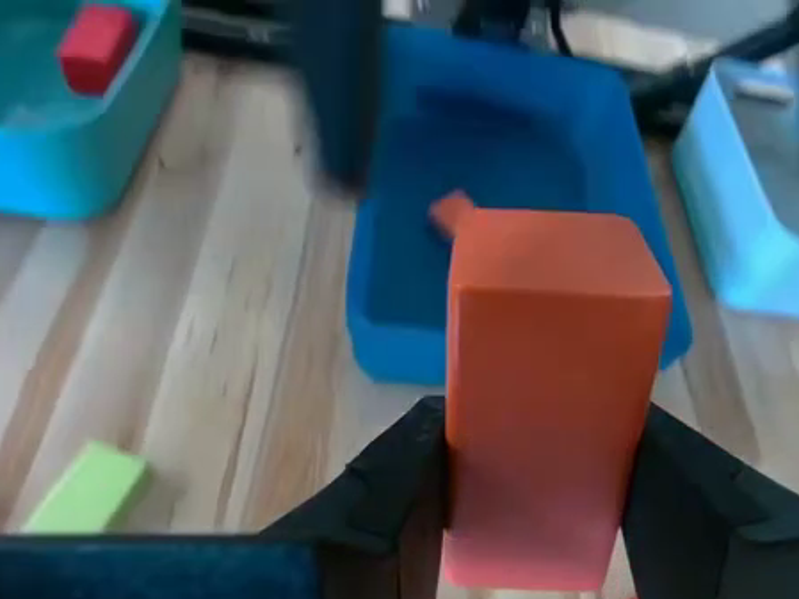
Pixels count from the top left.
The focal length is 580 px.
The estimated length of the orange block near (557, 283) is 7 centimetres.
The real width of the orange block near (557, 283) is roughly 3 centimetres.
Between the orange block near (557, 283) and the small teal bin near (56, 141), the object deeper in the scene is the small teal bin.
